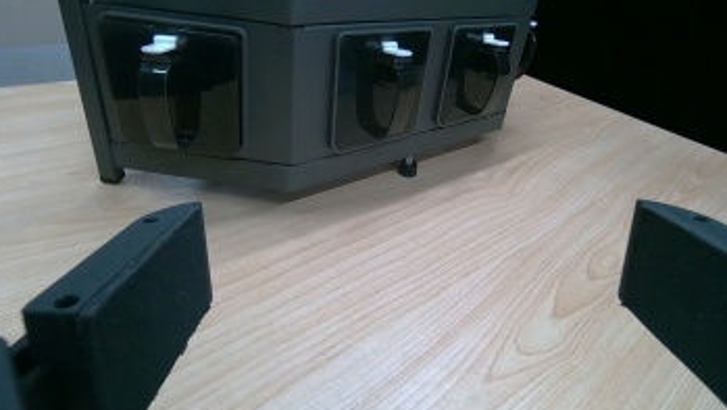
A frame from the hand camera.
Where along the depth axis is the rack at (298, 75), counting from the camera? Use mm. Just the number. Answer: 275
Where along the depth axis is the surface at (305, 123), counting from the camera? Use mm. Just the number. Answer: 297
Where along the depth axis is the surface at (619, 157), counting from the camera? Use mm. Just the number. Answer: 531
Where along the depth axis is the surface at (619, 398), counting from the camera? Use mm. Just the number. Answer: 235
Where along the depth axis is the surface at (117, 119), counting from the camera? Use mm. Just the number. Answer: 299
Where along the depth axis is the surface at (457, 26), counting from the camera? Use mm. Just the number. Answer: 344
